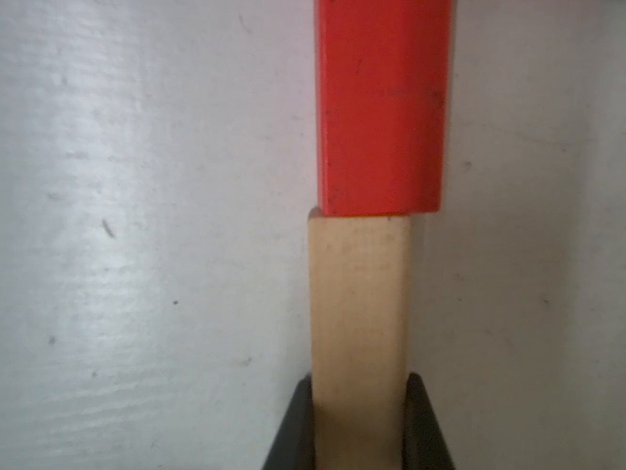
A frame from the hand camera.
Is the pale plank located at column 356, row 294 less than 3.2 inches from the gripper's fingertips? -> yes
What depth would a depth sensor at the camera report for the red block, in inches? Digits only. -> 2.6
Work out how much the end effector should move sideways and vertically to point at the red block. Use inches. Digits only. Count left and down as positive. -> [-0.3, -3.3]
